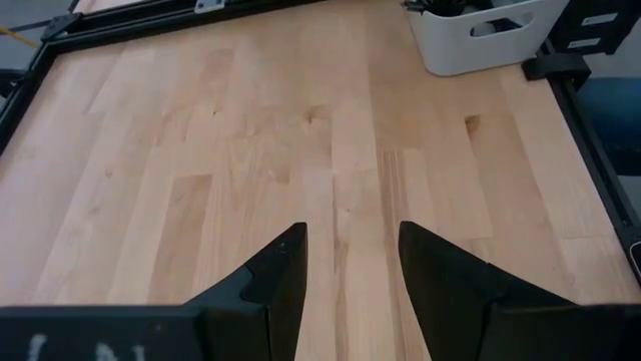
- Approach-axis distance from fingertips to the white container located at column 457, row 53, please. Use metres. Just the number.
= 0.265
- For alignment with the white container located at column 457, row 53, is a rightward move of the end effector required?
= Yep.
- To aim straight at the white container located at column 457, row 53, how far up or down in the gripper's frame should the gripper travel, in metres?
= up 0.068
